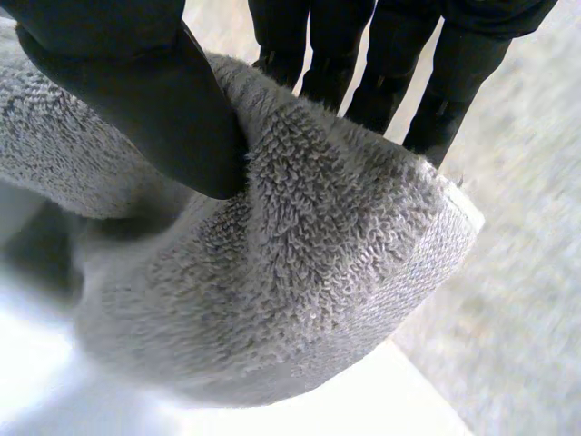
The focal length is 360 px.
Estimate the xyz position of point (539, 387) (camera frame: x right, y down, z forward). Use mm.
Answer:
(403, 276, 566)

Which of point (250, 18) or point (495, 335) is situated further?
point (250, 18)

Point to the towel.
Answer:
(273, 264)

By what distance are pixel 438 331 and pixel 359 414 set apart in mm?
271

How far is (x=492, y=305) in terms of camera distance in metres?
0.587

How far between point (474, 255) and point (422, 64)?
33.9cm

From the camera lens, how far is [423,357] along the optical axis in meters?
0.632

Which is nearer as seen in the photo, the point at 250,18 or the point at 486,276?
the point at 486,276

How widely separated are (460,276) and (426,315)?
0.091 m

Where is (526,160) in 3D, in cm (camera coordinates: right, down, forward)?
(37.9, -8.7, 56.3)

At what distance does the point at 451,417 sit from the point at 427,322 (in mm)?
166

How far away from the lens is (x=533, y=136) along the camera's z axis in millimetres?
558

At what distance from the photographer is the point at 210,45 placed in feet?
2.547

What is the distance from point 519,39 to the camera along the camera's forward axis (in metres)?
0.559

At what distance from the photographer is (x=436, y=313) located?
0.621 metres

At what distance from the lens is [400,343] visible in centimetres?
64.6

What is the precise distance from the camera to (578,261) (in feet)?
1.775
